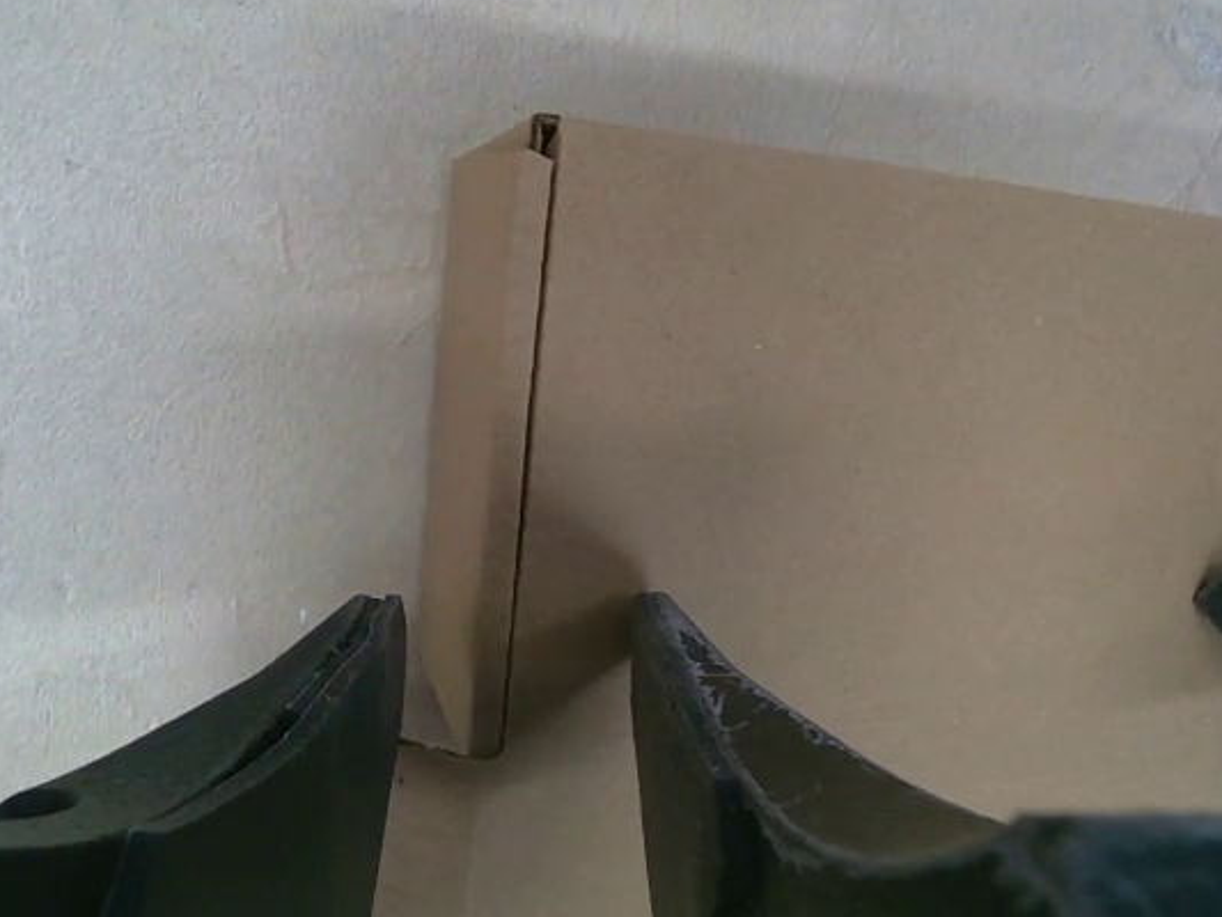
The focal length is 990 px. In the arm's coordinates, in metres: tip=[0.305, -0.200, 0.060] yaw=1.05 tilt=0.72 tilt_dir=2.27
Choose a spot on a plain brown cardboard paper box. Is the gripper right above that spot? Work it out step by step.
Plain brown cardboard paper box: at (897, 406)
Spot straight below the gripper: (513, 616)
Offset right in the picture ≈ 0.062 m
Offset up in the picture ≈ 0.030 m
Picture right, in the arm's axes = (cos(yaw), sin(yaw)) = (cos(1.05), sin(1.05)) = (0.498, 0.867)
Picture up, in the arm's axes = (-sin(yaw), cos(yaw)) = (-0.867, 0.498)
Move = offset right × picture right + offset up × picture up = 0.062 × (0.498, 0.867) + 0.030 × (-0.867, 0.498) = (0.005, 0.069) m
New position = tip + move = (0.305, -0.200) + (0.005, 0.069) = (0.310, -0.131) m
Distance to move = √(0.005² + 0.069²) = 0.069 m
Lined up (within 0.02 m)? 0.069 ≥ 0.02, so no
